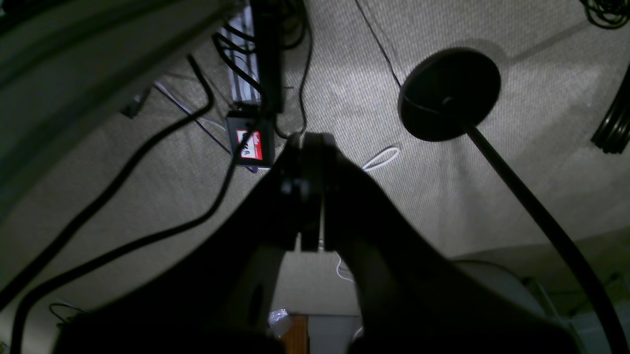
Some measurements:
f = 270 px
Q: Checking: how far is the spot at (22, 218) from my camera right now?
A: 0.914 meters
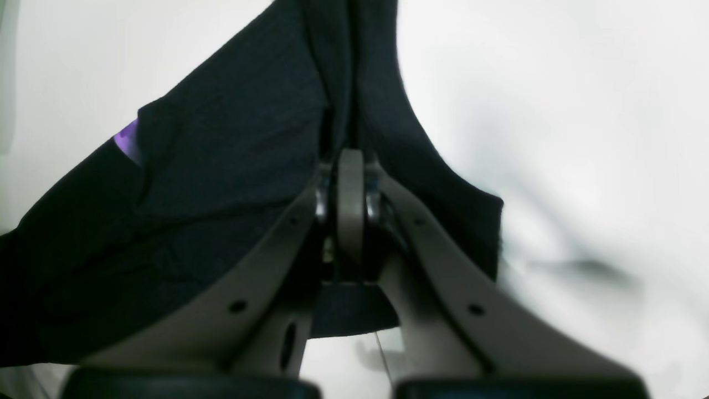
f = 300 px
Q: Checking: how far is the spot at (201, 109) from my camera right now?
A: 0.237 meters
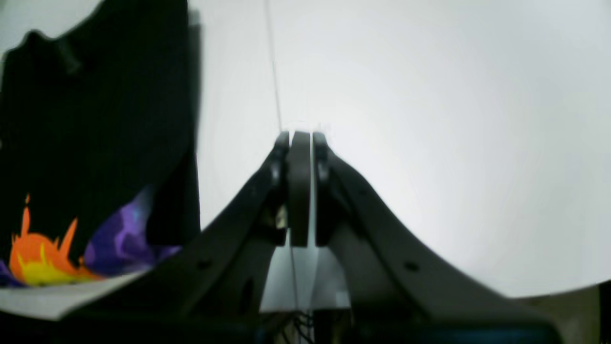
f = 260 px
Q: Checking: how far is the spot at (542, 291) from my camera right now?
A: 0.153 meters
